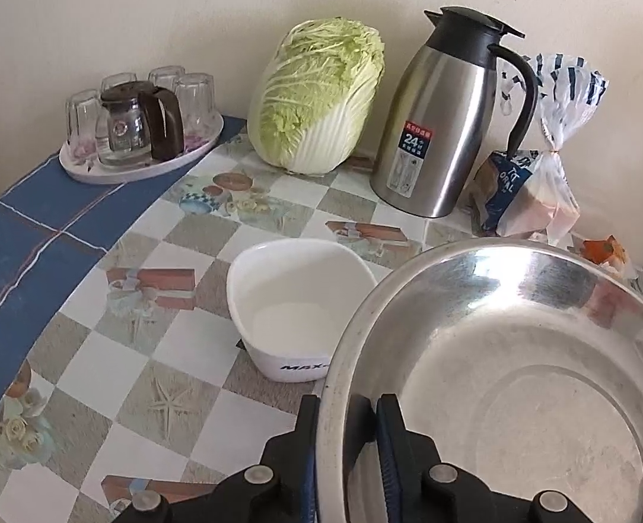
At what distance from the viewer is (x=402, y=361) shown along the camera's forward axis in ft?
0.469

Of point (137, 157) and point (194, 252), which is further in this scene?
point (137, 157)

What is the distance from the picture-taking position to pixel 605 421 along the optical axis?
133mm

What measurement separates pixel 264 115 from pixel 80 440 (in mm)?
386

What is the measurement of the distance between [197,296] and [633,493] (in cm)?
35.8

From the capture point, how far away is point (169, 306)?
12.09 inches

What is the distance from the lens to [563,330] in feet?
0.553

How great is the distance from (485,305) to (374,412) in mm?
87

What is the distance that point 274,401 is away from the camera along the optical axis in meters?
0.259

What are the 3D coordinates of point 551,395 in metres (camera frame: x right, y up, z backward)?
(0.113, -0.062, -0.143)

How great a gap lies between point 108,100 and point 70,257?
8.69 inches

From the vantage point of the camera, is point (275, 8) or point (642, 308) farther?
point (275, 8)

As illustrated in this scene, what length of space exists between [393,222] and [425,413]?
0.338 m

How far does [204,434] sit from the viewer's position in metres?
0.230

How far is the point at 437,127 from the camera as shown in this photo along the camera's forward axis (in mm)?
396

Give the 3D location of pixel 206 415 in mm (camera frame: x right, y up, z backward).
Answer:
(-86, -110, -241)

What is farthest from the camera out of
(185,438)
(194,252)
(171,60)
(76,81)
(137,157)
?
(76,81)

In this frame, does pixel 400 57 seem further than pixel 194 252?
Yes

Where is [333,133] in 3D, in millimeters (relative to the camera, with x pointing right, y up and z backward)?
(13, 156, -424)

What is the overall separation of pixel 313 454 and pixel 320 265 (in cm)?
22.4

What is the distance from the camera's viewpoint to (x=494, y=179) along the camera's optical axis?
441mm

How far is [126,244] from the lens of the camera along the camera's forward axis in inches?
13.87

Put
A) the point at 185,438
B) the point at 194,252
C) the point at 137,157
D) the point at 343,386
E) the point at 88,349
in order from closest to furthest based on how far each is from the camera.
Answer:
the point at 343,386 < the point at 185,438 < the point at 88,349 < the point at 194,252 < the point at 137,157
